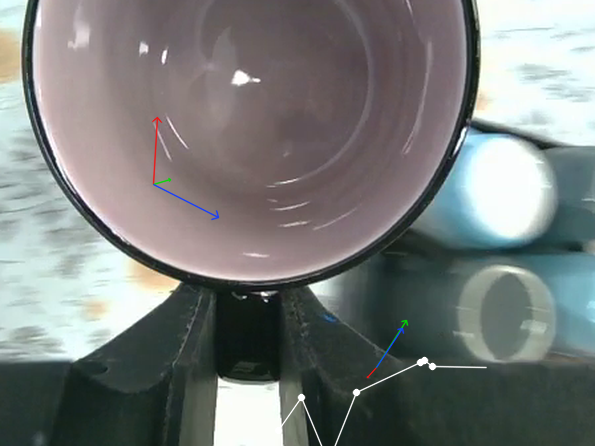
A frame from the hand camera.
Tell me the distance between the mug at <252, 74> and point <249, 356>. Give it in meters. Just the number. 0.075
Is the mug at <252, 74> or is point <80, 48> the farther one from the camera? mug at <252, 74>
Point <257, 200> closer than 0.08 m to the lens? No
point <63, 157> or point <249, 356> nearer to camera point <63, 157>
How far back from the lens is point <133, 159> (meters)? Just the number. 0.119
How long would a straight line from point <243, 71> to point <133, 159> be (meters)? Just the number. 0.042
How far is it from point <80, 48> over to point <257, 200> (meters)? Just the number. 0.057
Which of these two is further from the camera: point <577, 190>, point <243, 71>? point <577, 190>
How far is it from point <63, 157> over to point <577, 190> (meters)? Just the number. 0.383
